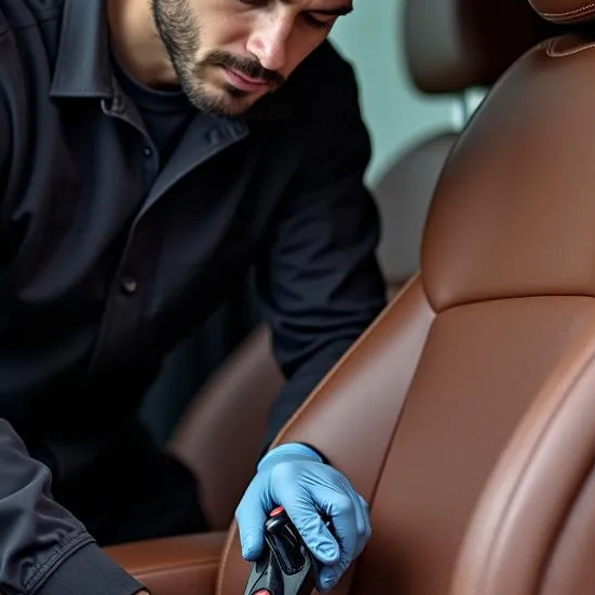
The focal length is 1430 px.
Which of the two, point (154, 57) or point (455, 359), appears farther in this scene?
point (154, 57)

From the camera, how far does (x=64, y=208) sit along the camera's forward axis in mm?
1542

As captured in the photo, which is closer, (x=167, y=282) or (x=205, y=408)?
(x=167, y=282)

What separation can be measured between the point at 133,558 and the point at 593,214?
568mm

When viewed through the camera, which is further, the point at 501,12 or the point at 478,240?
the point at 501,12

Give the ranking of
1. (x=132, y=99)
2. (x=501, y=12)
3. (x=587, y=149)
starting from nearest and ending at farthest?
(x=587, y=149), (x=132, y=99), (x=501, y=12)

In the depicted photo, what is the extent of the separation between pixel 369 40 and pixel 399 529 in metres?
2.25

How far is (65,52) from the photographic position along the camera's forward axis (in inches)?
59.7

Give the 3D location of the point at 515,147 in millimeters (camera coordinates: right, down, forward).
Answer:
(204, -141, 1344)

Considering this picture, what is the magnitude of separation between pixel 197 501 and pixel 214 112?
601 millimetres

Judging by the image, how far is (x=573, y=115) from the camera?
1.28 meters

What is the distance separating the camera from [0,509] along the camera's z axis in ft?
4.00

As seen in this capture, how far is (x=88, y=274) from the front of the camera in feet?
5.12

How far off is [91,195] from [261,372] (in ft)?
2.21

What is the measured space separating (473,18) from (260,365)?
60cm

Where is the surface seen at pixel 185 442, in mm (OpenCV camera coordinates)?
(-170, 219, 2159)

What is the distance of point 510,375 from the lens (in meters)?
1.24

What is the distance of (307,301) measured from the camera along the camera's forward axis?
5.60ft

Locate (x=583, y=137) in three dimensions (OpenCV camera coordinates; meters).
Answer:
(0.25, -0.14, 1.25)

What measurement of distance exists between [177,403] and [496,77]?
76 cm

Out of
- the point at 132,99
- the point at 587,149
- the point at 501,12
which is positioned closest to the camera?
the point at 587,149

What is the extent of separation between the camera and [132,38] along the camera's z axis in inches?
62.2

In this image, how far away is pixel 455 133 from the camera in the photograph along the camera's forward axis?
87.1 inches
